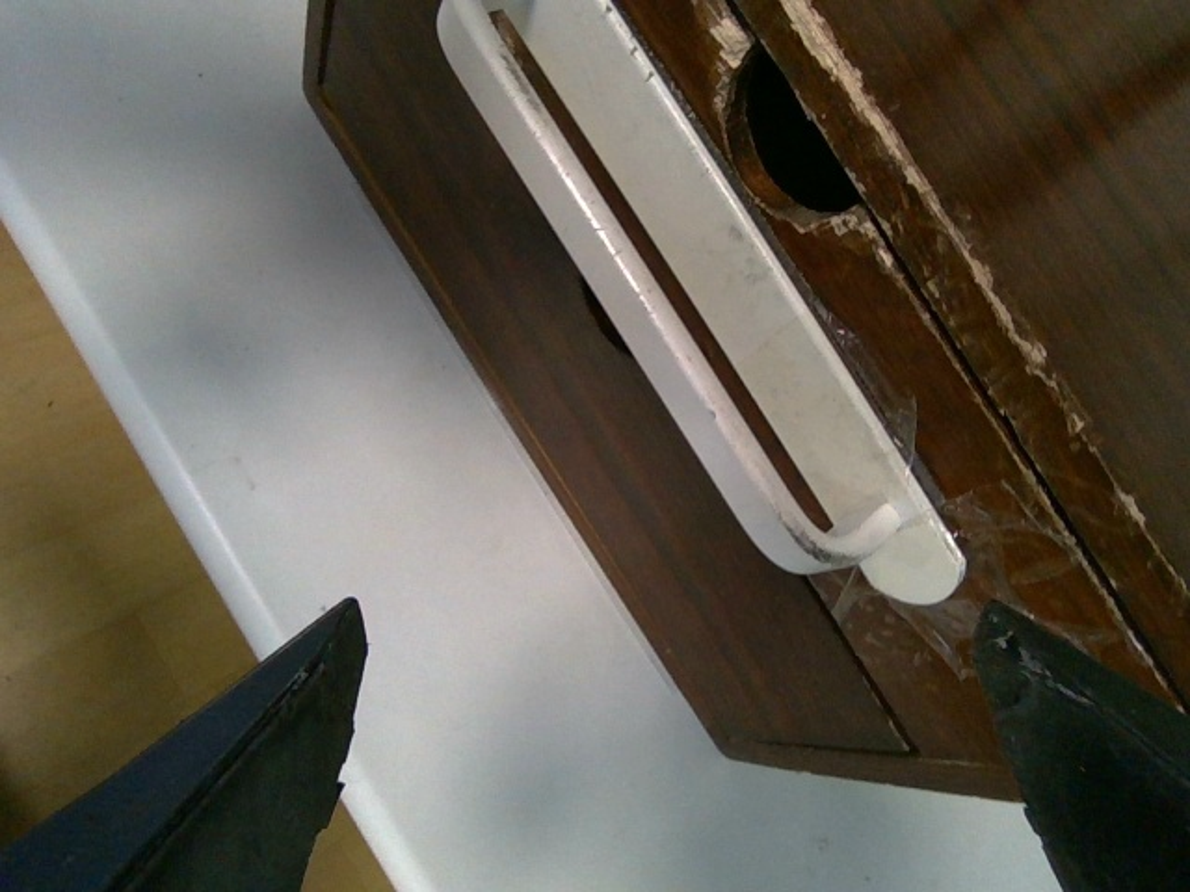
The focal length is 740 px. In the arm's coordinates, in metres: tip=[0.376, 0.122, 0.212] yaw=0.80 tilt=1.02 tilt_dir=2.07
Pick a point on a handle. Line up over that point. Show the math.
Handle: pixel (885, 530)
Where the gripper would land: (366, 720)
Gap right in the image ≈ 0.083 m
Gap up in the image ≈ 0.035 m
Image right, in the arm's axes = (cos(yaw), sin(yaw)) = (cos(0.80), sin(0.80)) = (0.697, 0.717)
Image up, in the arm's axes = (-sin(yaw), cos(yaw)) = (-0.717, 0.697)
Move = gap right × image right + gap up × image up = 0.083 × (0.697, 0.717) + 0.035 × (-0.717, 0.697) = (0.033, 0.084) m
New position = tip + move = (0.376, 0.122) + (0.033, 0.084) = (0.409, 0.206) m
Length of the move = √(0.033² + 0.084²) = 0.090 m
Lined up already (within 0.02 m)? 0.090 ≥ 0.02, so no
